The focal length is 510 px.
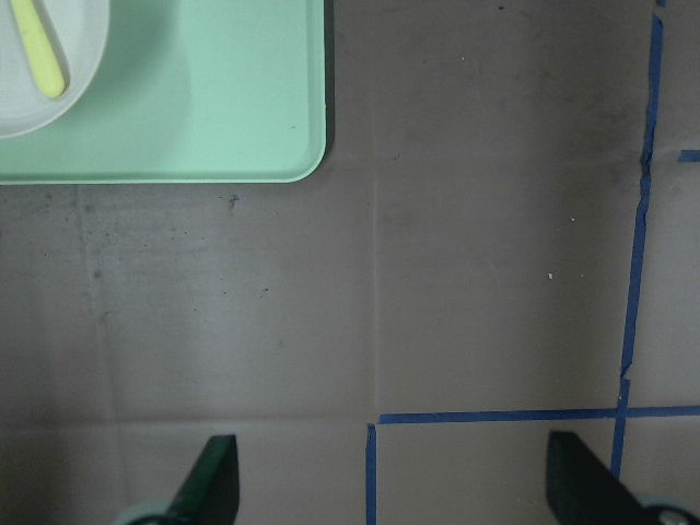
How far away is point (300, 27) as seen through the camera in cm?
40.6

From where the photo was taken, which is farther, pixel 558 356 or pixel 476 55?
pixel 558 356

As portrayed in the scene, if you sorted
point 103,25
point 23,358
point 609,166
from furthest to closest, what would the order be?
point 23,358 > point 609,166 > point 103,25

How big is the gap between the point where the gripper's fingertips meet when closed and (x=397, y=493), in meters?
0.381

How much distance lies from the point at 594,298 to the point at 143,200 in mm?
409

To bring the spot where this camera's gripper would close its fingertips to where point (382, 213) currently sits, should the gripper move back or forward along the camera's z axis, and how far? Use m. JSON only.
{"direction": "forward", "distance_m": 0.281}

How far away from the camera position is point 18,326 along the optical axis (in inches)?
18.03

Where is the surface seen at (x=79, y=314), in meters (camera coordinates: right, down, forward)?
(-0.251, 0.050, 0.456)

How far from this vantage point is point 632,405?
48.2cm

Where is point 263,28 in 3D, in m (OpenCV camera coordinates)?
(-0.075, -0.185, 0.406)

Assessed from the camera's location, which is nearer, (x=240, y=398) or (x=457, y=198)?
(x=457, y=198)

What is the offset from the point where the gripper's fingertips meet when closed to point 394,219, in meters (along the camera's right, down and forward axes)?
(0.022, -0.095, 0.282)

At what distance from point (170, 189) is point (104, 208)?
60 millimetres

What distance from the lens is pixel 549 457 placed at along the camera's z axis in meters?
0.143

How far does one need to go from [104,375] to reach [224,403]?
0.114 metres

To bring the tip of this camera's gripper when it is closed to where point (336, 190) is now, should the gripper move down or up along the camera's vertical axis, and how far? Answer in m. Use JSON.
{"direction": "up", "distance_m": 0.119}

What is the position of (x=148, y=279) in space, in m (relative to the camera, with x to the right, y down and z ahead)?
(-0.186, 0.018, 0.450)

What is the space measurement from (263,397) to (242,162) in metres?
0.218

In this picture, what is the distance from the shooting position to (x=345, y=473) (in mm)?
493

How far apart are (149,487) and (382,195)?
0.364 metres

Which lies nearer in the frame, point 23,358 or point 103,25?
point 103,25

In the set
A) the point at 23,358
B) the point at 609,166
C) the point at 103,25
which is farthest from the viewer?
the point at 23,358

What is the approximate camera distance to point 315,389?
474mm

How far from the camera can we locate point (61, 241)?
442 mm

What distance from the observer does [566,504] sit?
133mm

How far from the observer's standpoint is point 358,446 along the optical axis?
0.487 m

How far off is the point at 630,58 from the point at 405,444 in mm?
395
